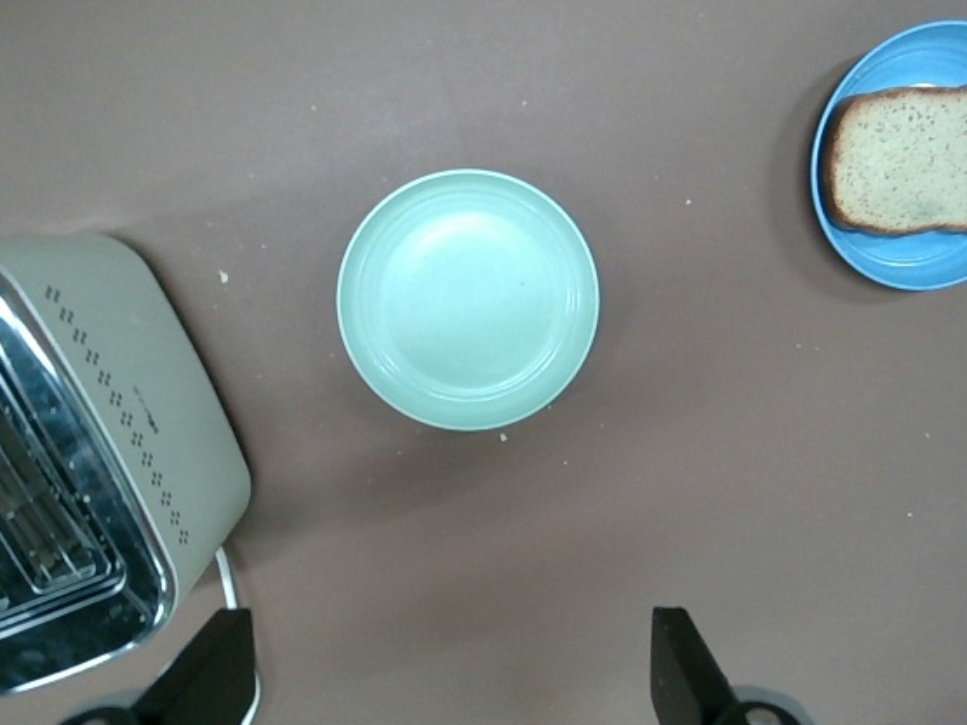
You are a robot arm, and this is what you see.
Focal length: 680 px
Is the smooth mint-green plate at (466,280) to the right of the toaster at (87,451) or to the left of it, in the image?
right
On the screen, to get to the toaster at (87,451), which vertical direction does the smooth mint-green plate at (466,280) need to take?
down
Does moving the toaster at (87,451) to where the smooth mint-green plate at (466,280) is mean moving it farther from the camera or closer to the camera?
farther
